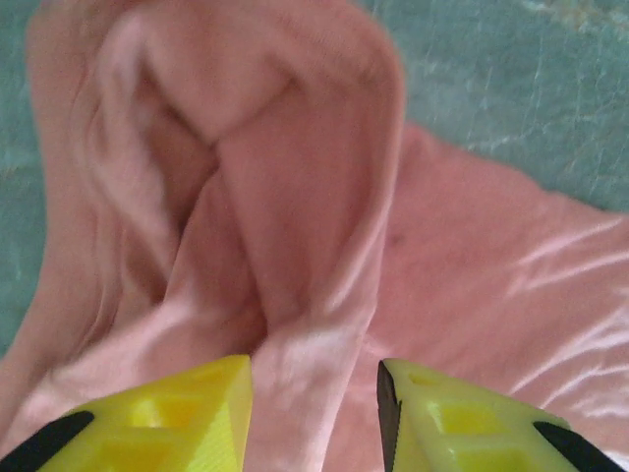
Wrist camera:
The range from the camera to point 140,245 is 13.8 cm.
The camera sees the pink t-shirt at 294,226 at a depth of 13.3 cm.
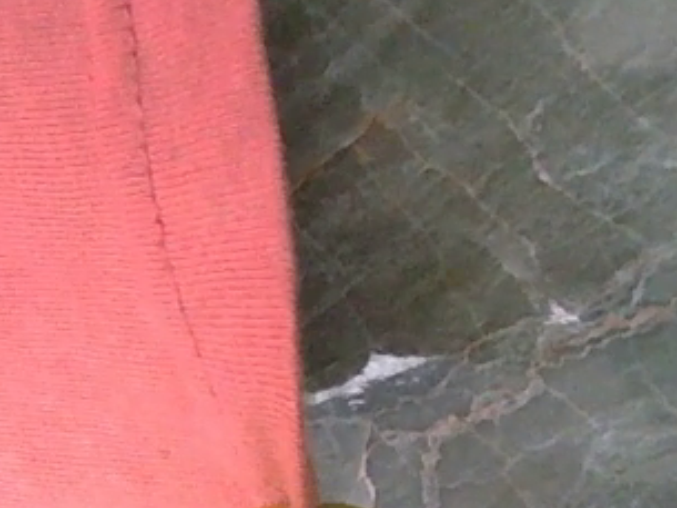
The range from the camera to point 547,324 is 10.9 cm.
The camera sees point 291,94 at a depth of 10.1 cm.
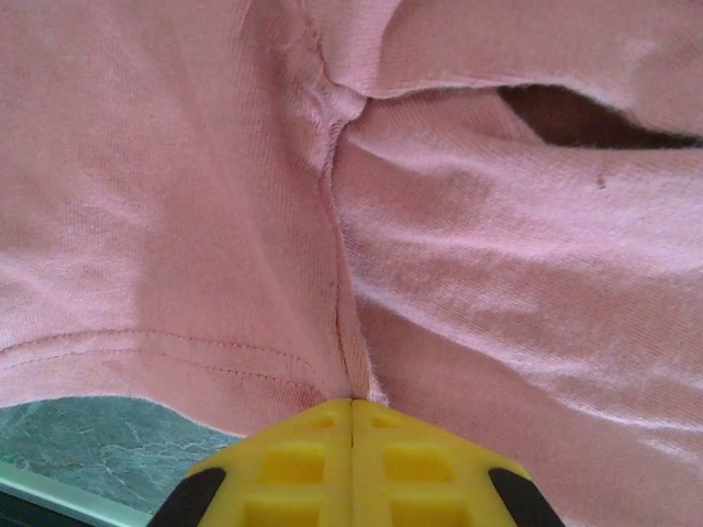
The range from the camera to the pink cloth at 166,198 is 10.1 cm.
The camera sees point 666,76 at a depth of 6.1 cm.
